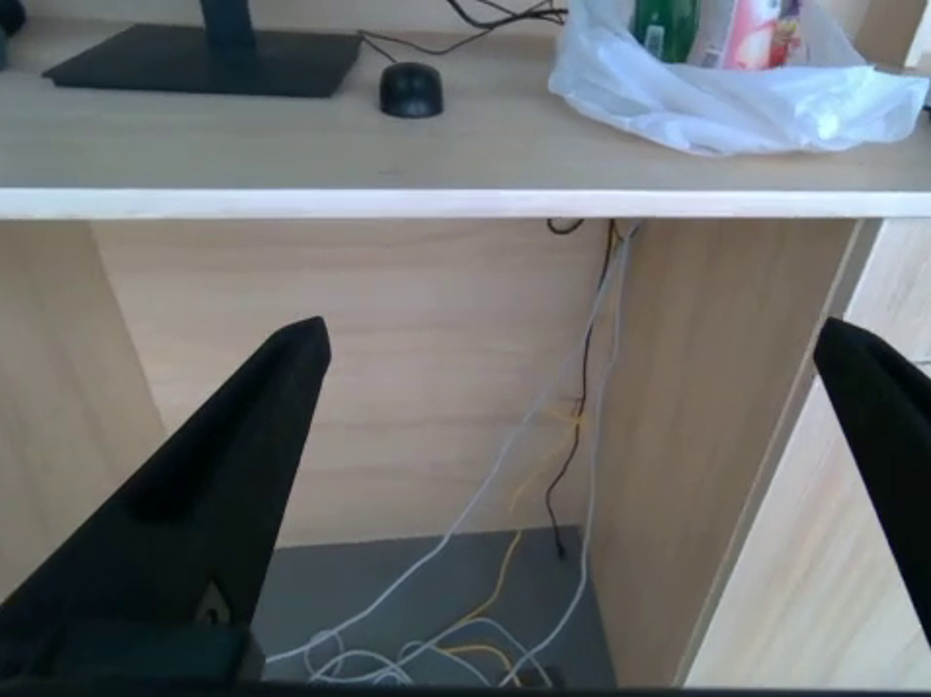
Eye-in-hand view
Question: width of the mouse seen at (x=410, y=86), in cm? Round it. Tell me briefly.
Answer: Edge to edge, the mouse seen at (x=410, y=86) spans 5 centimetres.

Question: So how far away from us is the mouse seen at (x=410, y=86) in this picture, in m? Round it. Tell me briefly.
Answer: The mouse seen at (x=410, y=86) sits 0.49 metres from the camera.

